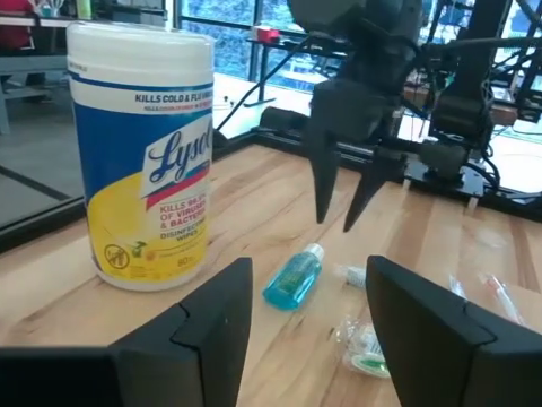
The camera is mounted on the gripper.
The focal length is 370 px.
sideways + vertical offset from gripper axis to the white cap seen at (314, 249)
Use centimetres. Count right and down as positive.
2.5, 11.9
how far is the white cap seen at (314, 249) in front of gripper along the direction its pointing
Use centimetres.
25.2
